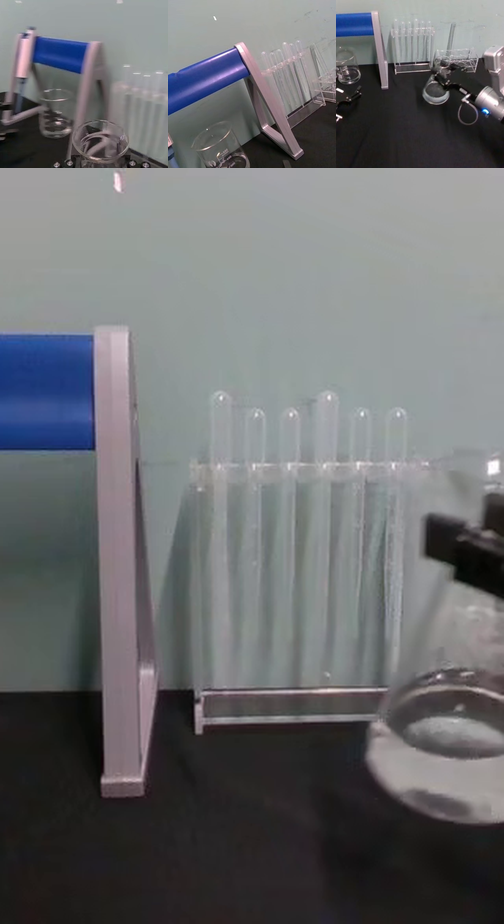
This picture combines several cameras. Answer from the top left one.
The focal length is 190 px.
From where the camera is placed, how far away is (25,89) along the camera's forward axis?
2.597 feet

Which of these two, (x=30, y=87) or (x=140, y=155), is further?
(x=30, y=87)

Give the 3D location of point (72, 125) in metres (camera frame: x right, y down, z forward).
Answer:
(-0.035, 0.125, 0.572)

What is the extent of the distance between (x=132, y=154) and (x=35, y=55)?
0.354 m

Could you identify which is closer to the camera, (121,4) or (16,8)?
(121,4)

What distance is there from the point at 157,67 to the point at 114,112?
0.136 meters

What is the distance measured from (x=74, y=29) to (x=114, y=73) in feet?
0.569

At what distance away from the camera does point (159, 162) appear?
1.433ft

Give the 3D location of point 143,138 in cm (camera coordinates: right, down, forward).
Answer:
(14.4, 13.1, 45.5)

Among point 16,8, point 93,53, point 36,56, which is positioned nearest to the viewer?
point 93,53

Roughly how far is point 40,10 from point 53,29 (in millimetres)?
85

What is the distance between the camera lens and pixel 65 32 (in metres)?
0.569

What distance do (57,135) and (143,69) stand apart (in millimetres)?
289

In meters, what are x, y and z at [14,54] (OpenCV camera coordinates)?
(-0.194, -0.082, 0.547)

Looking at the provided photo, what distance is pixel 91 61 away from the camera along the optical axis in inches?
15.26

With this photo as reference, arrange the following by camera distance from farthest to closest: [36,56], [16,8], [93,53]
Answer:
1. [16,8]
2. [36,56]
3. [93,53]

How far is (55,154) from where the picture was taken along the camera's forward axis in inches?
18.23

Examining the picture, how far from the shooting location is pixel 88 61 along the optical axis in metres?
0.391

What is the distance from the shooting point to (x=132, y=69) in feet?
1.459

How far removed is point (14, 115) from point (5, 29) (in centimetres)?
37.7

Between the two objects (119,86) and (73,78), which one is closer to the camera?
(119,86)

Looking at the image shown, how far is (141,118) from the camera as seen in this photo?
0.444 m

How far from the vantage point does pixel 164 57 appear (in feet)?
1.267
